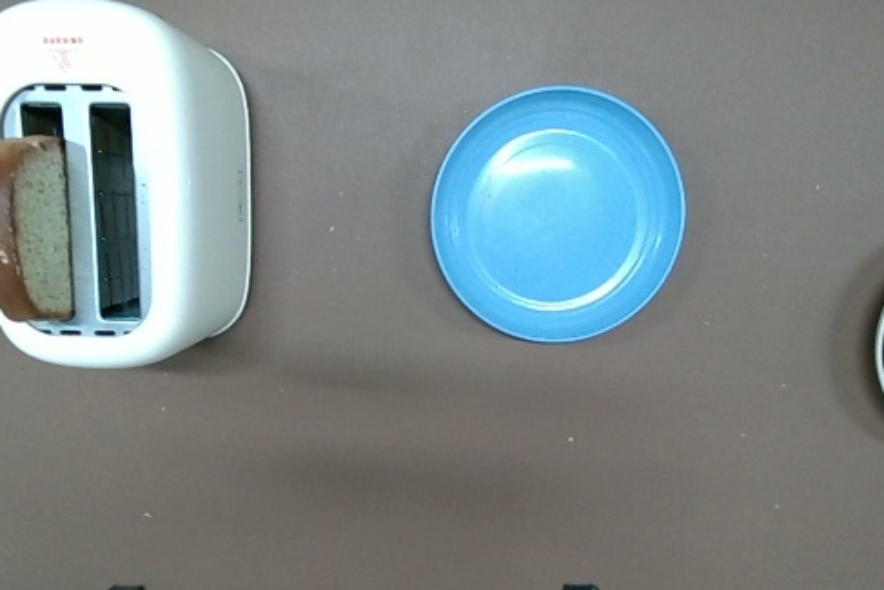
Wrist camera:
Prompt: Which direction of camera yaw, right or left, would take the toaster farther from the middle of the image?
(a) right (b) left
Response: (a) right

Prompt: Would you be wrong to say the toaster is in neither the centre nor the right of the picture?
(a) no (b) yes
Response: (a) no

